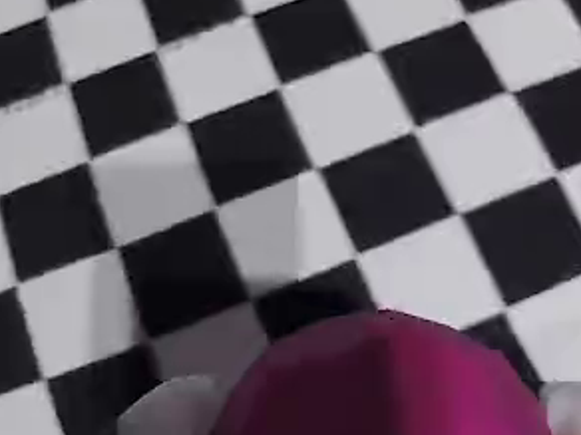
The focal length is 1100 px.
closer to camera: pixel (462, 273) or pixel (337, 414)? pixel (337, 414)
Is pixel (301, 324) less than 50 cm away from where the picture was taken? yes
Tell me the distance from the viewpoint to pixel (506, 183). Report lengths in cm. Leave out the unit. 20.1
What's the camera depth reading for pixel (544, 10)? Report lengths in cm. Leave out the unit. 21.8
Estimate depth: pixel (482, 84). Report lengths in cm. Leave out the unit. 21.1
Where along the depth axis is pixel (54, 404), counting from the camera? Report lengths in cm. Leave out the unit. 18.8
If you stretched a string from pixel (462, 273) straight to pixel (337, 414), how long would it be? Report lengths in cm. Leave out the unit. 9.7
